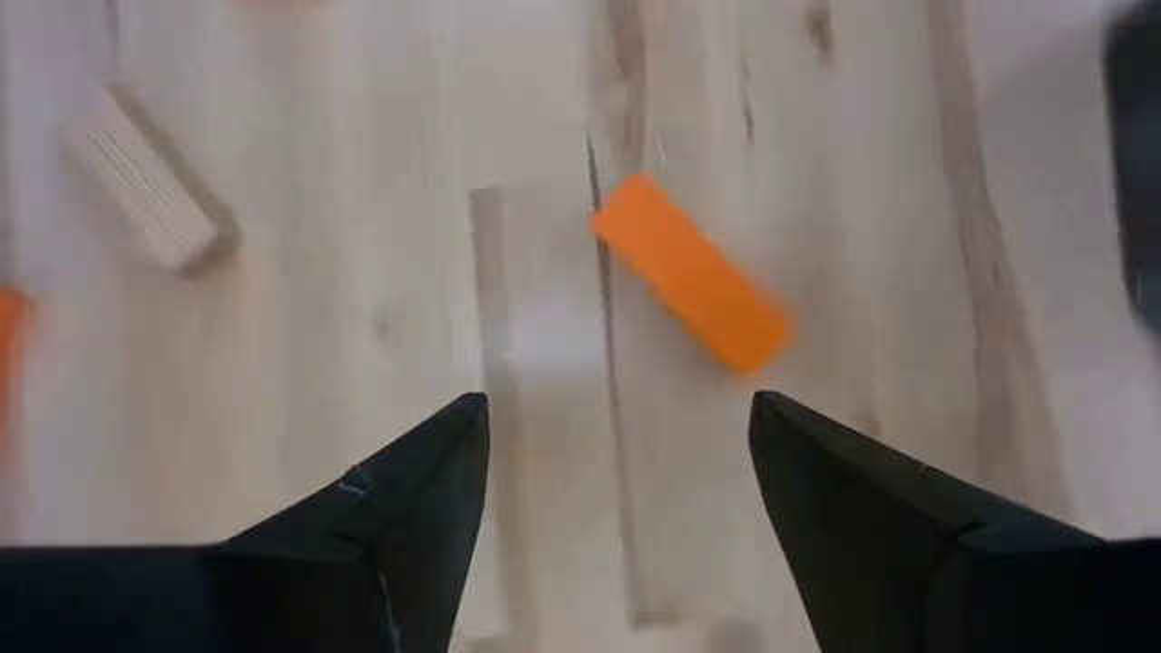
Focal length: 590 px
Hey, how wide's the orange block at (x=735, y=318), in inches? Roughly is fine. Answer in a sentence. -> Measured across, the orange block at (x=735, y=318) comes to 1 in.
